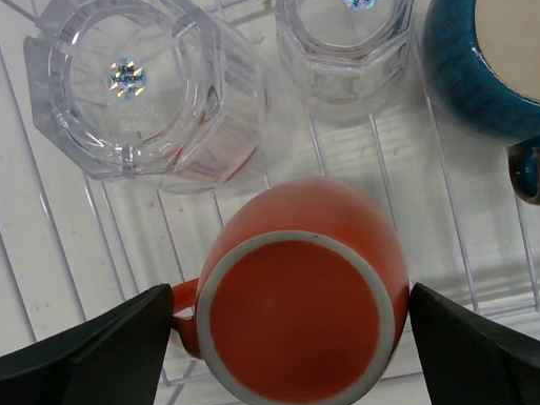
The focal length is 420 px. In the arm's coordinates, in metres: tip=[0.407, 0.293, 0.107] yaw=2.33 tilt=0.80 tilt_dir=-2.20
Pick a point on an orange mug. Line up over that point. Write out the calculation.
Orange mug: at (300, 331)
Where the gripper would land: (288, 287)
Gap right in the image ≈ 0.009 m
Gap up in the image ≈ -0.005 m
Image right, in the arm's axes = (cos(yaw), sin(yaw)) = (cos(2.33), sin(2.33)) = (-0.688, 0.725)
Image up, in the arm's axes = (-sin(yaw), cos(yaw)) = (-0.725, -0.688)
Move = gap right × image right + gap up × image up = 0.009 × (-0.688, 0.725) + (-0.005) × (-0.725, -0.688) = (-0.003, 0.010) m
New position = tip + move = (0.407, 0.293) + (-0.003, 0.010) = (0.404, 0.303) m
Length of the move = √((-0.003)² + 0.010²) = 0.010 m
Lined up already (within 0.02 m)? 0.010 < 0.02, so yes
